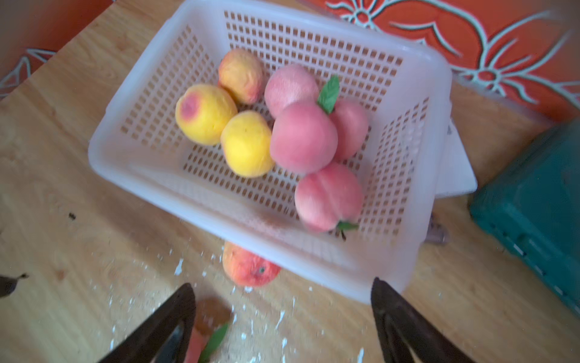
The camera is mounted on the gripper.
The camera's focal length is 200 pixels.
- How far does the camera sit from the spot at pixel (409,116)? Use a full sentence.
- The distance between the lens and the spot at pixel (409,116) is 24.5 cm.
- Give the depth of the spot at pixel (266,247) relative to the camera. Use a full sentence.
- Along the camera's viewing axis, the spot at pixel (266,247) is 18.4 cm out.
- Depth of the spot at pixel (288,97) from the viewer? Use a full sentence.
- Along the camera's viewing axis, the spot at pixel (288,97) is 26.0 cm out.
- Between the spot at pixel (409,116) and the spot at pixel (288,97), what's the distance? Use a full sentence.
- The actual distance between the spot at pixel (409,116) and the spot at pixel (288,97) is close to 14.9 cm.
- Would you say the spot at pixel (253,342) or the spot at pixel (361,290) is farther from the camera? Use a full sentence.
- In this photo, of the spot at pixel (253,342) and the spot at pixel (361,290), the more distant one is the spot at pixel (253,342).
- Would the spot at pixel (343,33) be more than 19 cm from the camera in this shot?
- Yes.
